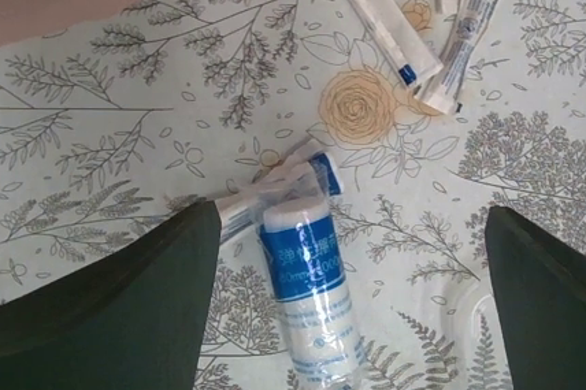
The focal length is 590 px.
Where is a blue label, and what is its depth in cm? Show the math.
Location: (301, 249)
Edges: (268, 268), (339, 250)
Span in pixels = √((339 − 268)² + (268 − 250)²) = 73 px
Actual span ≈ 3.3 cm
Depth = focal length × actual span ÷ span in pixels = 590 × 3.3 ÷ 73 = 26.7 cm
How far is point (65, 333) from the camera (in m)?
0.07
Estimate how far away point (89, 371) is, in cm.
7.9
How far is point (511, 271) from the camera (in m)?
0.13
